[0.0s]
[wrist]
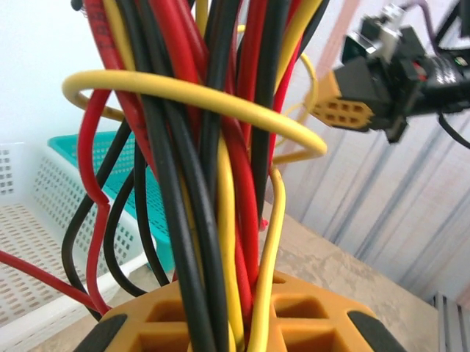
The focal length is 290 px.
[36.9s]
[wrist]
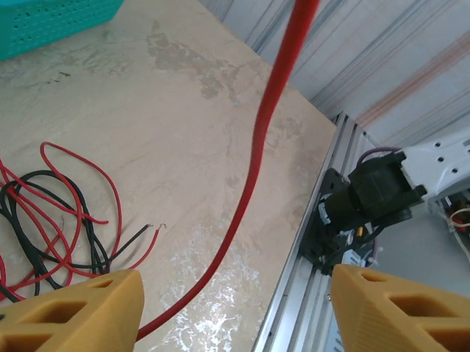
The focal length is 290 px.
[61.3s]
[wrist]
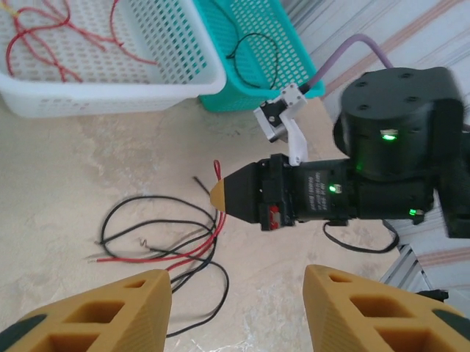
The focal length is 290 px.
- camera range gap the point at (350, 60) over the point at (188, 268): 414 mm
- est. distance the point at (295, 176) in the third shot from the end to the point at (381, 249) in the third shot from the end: 287 mm
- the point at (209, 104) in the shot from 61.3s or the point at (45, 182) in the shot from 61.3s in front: the point at (45, 182) in the shot from 61.3s
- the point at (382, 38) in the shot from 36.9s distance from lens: 557 mm
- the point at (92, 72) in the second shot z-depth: 375 mm
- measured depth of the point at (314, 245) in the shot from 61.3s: 516 mm
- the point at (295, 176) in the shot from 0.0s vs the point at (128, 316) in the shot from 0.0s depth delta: 754 mm
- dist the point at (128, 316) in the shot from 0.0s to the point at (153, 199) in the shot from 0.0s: 585 mm
